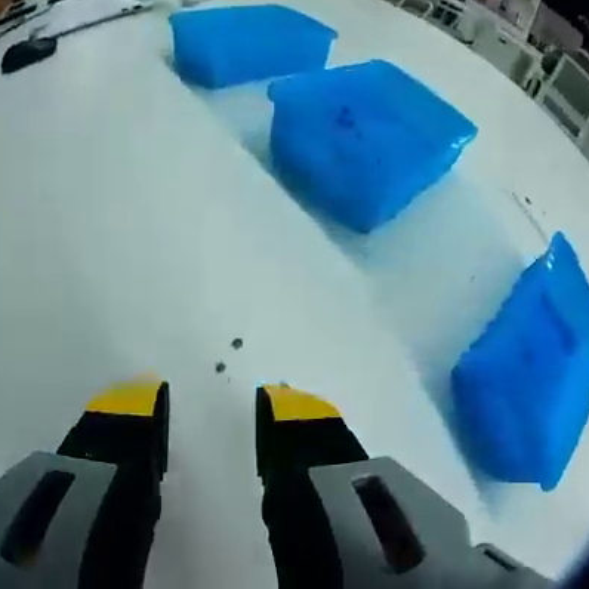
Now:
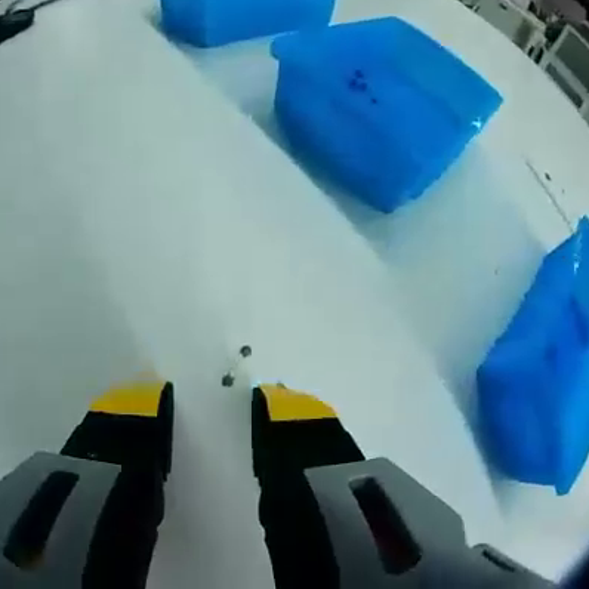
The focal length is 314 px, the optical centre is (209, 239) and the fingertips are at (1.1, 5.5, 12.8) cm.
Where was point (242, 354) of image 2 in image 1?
[233, 347]
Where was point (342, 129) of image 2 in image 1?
[326, 161]
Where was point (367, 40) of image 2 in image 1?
[354, 82]
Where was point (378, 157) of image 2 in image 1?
[358, 183]
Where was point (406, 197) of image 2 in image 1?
[383, 217]
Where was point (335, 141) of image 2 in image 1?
[321, 170]
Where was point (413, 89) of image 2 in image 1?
[394, 123]
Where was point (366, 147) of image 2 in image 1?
[348, 174]
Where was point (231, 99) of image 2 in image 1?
[231, 135]
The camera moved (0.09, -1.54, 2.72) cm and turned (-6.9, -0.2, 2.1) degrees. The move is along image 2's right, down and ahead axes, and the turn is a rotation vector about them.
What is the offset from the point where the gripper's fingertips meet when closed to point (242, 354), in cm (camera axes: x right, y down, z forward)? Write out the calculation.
Same point in image 1: (233, 347)
Lens distortion: small
With the camera's turn undone = (233, 347) rotated by (6.9, 0.2, -2.1) degrees = (236, 305)
Parallax in y = 305 - 354 = -49 px
Pixels from centre = 305 - 239 = 66 px
Depth = (focal length * move down - pixels from centre * move ahead) / parallax = (314 * (-1.54) - 66 * 2.72) / (-49) = (-483.56 - 179.52) / (-49) = -663.08 / (-49) = 13.5 cm
Right of the camera ~ 1.5 cm
Down from the camera ~ 5.3 cm
From the fingertips = (right, down, depth) - fingertips = (1.5, 5.3, 13.5) - (1.1, 5.5, 12.8) = (0.4, -0.2, 0.7) cm
Would closing now pinch that exact spot? maybe
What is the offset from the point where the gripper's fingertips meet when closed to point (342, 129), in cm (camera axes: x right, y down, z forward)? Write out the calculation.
Same point in image 1: (326, 161)
Lens distortion: too large to triangulate
Depth by eye ~ 15.3 cm
Right of the camera ~ 7.3 cm
Down from the camera ~ -6.0 cm
From the fingertips = (right, down, depth) - fingertips = (7.3, -6.0, 15.3) - (1.1, 5.5, 12.8) = (6.2, -11.5, 2.5) cm
Would closing now pinch that exact spot? no
